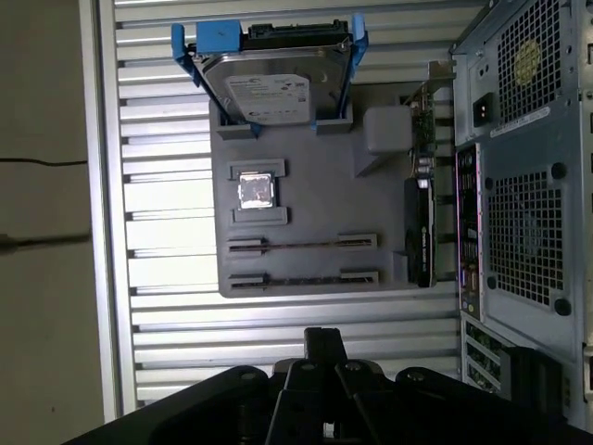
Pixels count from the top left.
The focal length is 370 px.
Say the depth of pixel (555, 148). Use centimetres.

21.9 cm or so.

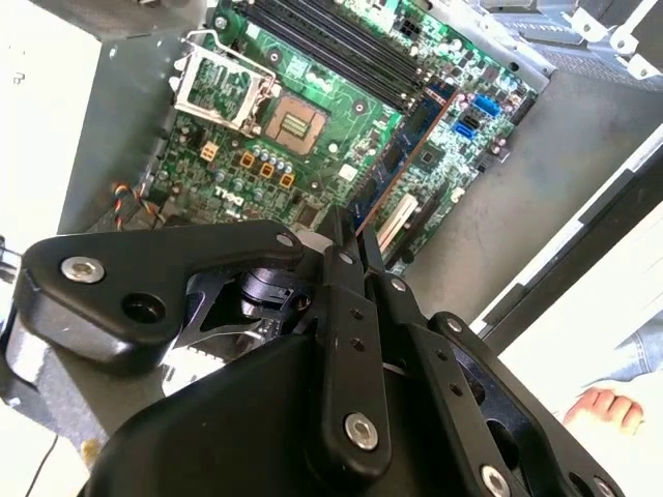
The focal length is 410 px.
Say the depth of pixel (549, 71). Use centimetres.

32.1 cm or so.

